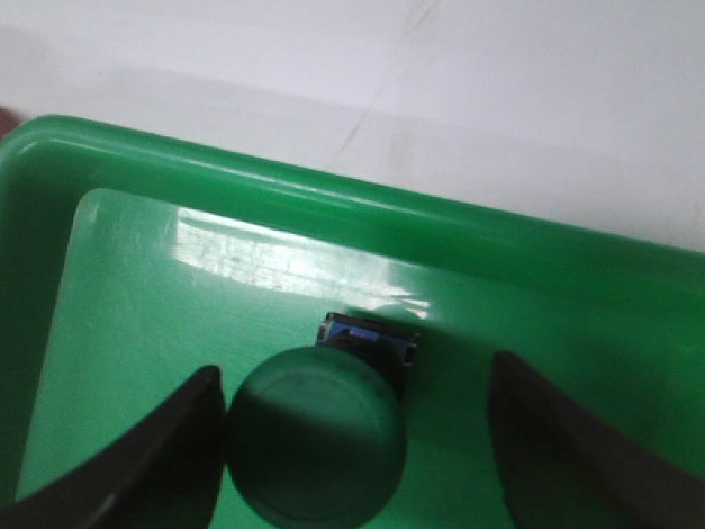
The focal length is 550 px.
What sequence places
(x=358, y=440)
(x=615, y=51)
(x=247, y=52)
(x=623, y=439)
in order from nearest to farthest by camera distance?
(x=623, y=439), (x=358, y=440), (x=615, y=51), (x=247, y=52)

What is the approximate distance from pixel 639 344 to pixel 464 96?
0.321ft

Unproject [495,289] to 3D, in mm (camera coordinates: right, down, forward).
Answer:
(47, 8, 184)

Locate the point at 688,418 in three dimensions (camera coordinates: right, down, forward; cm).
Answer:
(10.0, 4.5, 16.7)

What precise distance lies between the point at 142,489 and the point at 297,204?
0.112 meters

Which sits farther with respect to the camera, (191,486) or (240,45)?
(240,45)

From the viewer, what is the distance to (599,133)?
17.8cm

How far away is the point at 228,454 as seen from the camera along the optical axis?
11.2 cm

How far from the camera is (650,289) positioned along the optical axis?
0.158 meters

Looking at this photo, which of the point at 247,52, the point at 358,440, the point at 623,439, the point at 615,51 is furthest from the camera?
the point at 247,52

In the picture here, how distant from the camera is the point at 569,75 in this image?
180 mm

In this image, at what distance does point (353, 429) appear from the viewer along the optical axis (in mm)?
110

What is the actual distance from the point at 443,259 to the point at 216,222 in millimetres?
82

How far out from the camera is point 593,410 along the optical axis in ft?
0.593

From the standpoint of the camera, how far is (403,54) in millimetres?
189

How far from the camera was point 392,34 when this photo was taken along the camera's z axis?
0.190 m

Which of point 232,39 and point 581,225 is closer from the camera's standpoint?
point 581,225

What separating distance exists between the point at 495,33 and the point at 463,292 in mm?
87

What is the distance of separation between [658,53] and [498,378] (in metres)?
0.132

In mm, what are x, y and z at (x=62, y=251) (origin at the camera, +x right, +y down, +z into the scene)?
(-108, -5, 207)

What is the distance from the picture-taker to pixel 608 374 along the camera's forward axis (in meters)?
0.180

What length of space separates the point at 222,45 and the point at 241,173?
6.0 cm
